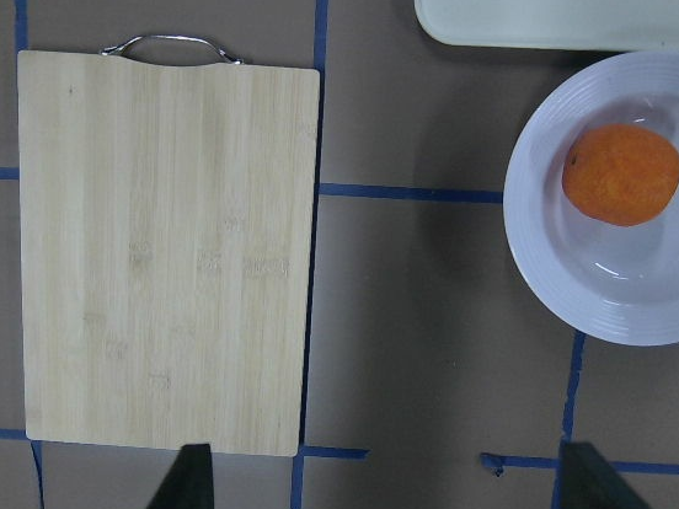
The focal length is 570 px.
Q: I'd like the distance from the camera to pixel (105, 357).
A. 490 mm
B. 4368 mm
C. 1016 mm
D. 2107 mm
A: A. 490 mm
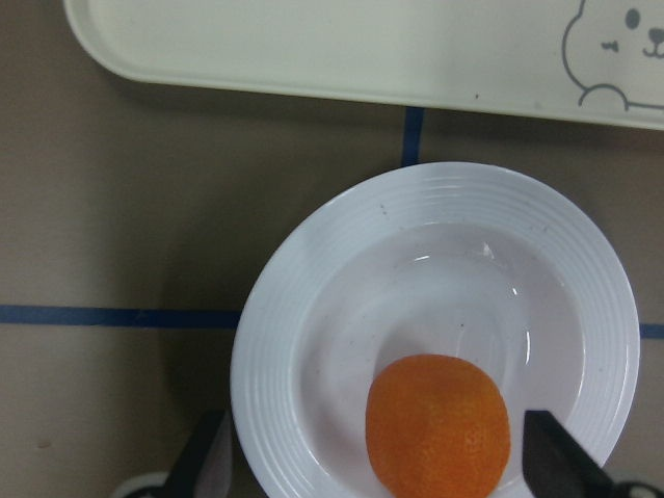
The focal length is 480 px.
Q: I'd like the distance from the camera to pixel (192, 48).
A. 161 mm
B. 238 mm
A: B. 238 mm
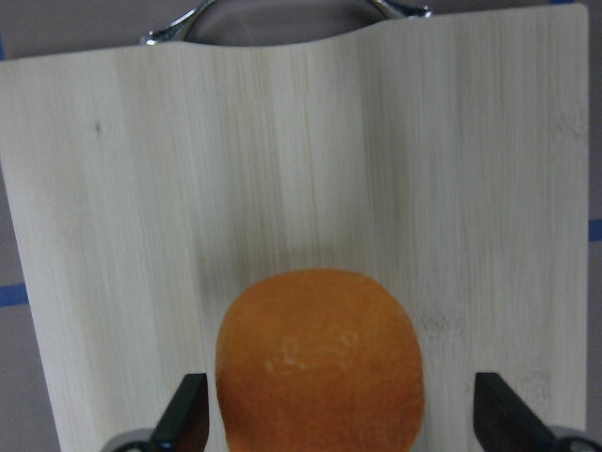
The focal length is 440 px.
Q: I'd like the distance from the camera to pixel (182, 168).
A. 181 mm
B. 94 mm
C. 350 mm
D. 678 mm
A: A. 181 mm
